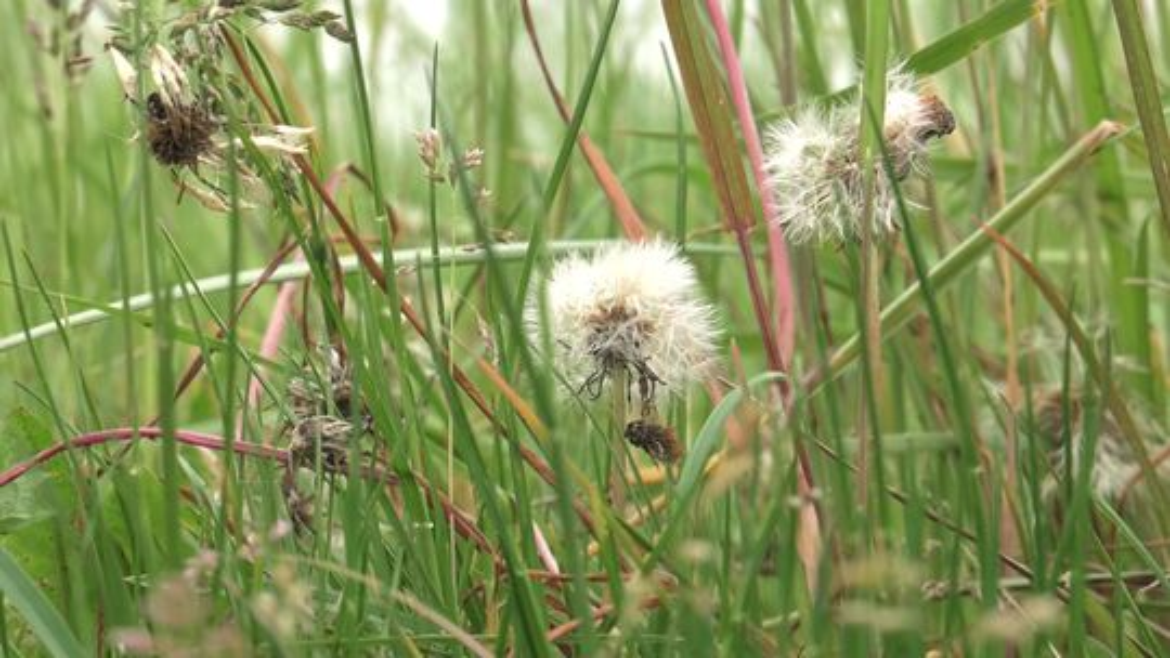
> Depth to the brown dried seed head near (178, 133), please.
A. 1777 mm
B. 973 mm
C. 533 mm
C
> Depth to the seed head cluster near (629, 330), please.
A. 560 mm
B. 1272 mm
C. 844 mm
A
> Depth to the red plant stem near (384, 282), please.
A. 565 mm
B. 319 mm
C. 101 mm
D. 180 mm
A
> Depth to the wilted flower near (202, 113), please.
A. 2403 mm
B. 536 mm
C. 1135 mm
B
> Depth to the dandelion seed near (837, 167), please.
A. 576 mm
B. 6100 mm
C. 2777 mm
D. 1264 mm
A
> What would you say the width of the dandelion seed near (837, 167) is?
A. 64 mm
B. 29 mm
B
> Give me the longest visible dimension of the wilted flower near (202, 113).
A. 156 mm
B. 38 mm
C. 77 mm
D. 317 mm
B
